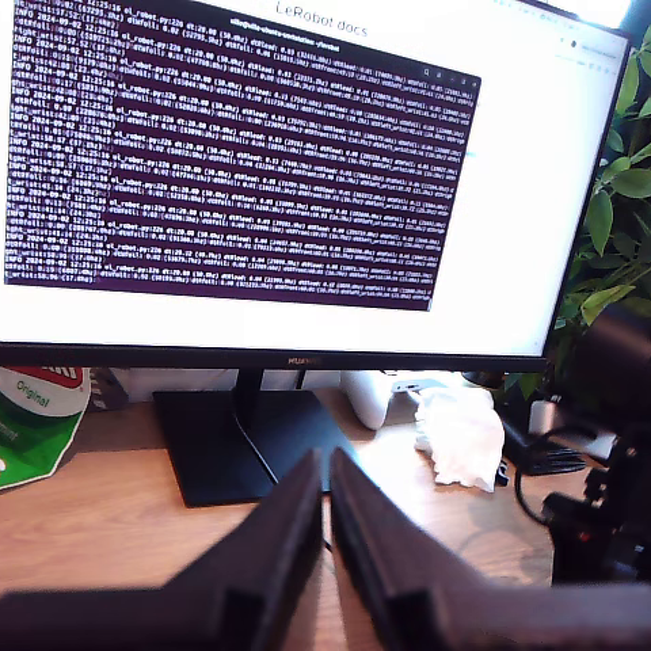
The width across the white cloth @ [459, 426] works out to ninety-two millimetres.
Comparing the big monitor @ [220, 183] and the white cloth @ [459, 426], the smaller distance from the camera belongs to the big monitor.
